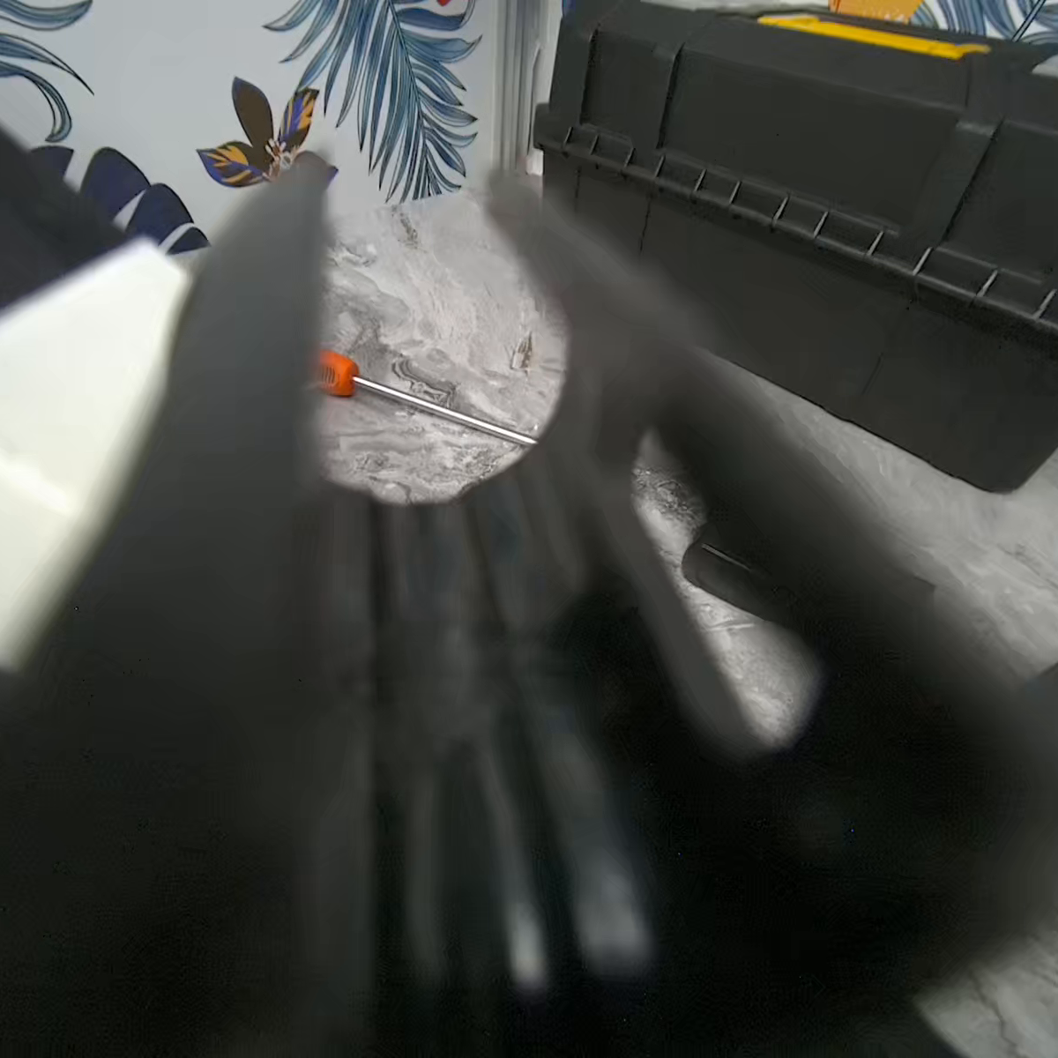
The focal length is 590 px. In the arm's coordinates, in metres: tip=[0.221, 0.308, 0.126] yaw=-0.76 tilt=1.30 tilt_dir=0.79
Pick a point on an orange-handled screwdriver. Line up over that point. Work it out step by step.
Orange-handled screwdriver: pixel (354, 380)
Spot straight below the gripper: (492, 1025)
Error right in the image ≈ -0.103 m
Error up in the image ≈ 0.301 m
Image right, in the arm's axes = (cos(yaw), sin(yaw)) = (cos(-0.76), sin(-0.76)) = (0.725, -0.689)
Image up, in the arm's axes = (-sin(yaw), cos(yaw)) = (0.689, 0.725)
Move = error right * image right + error up * image up = -0.103 * (0.725, -0.689) + 0.301 * (0.689, 0.725) = (0.133, 0.289) m
New position = tip + move = (0.221, 0.308) + (0.133, 0.289) = (0.354, 0.597) m
Length of the move = sqrt(0.133^2 + 0.289^2) = 0.318 m
Lined up already (within 0.02 m)? 0.318 >= 0.02, so no
